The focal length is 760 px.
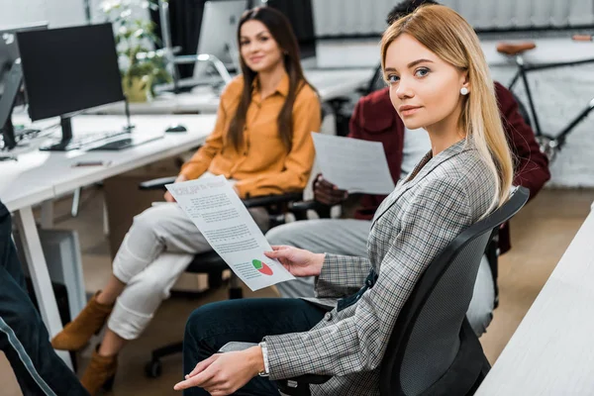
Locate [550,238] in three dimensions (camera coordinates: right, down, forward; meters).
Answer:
(1.32, 0.21, 3.93)

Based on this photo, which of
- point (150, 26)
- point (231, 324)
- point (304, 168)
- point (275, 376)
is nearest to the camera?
point (275, 376)

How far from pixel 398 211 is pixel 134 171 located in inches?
87.3

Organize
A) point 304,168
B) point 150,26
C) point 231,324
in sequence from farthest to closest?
point 150,26, point 304,168, point 231,324

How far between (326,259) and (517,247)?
8.02 feet

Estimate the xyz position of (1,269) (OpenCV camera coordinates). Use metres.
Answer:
(-0.71, 0.17, 1.82)

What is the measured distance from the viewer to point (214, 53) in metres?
4.15

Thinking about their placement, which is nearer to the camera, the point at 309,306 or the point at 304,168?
the point at 309,306

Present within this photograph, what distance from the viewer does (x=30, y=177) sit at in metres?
2.50

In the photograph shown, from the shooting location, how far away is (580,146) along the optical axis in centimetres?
493

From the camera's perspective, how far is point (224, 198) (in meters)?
1.59

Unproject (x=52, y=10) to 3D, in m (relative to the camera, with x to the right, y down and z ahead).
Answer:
(-1.55, -1.19, 4.81)

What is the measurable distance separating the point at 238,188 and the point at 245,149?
26 cm

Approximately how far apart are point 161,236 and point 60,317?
591 millimetres

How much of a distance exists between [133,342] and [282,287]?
92cm

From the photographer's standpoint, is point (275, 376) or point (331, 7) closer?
point (275, 376)

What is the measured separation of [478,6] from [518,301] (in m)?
2.67

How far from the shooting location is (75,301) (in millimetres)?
2711

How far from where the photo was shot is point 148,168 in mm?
3561

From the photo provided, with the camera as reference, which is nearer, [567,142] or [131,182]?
[131,182]

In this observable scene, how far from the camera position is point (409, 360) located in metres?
1.23

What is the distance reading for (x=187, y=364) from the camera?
1577 mm

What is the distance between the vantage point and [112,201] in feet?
10.7
